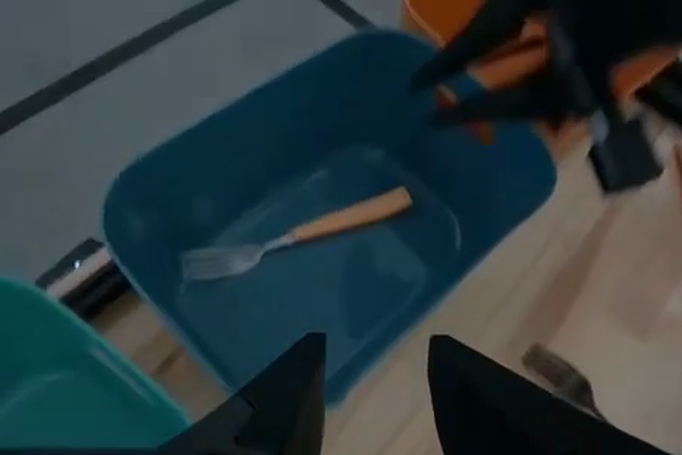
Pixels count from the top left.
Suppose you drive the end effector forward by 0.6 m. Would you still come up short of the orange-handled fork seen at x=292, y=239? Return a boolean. False
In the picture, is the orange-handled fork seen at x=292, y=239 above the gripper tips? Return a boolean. True.
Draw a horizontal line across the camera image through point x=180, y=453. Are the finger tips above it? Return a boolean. True.
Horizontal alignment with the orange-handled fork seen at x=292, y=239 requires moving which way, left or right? Left.
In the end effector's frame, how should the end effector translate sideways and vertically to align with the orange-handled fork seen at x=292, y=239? Left 0.051 m, then down 0.053 m.
